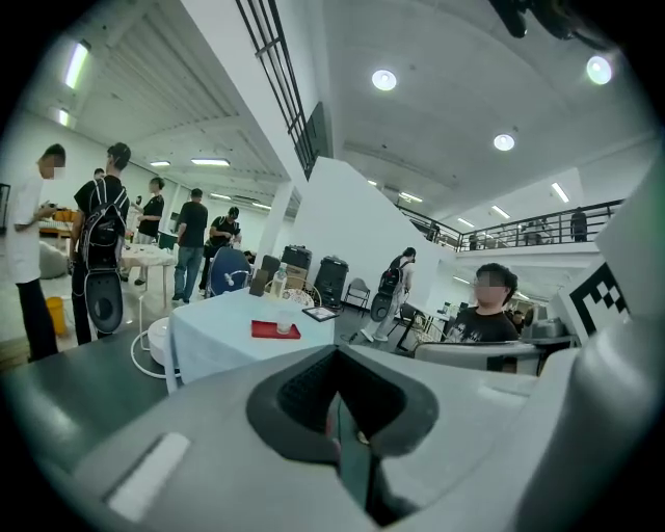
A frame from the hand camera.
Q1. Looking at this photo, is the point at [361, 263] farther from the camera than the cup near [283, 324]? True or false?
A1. true

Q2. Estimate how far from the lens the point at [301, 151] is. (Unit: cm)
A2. Roughly 310.4 cm from the viewpoint.

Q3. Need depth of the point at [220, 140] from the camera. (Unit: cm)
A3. Around 207.4 cm.

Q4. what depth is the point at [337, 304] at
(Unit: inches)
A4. Maybe 123.3 in.

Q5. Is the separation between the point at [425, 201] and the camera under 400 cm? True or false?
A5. false

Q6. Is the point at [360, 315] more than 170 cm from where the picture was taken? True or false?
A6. true

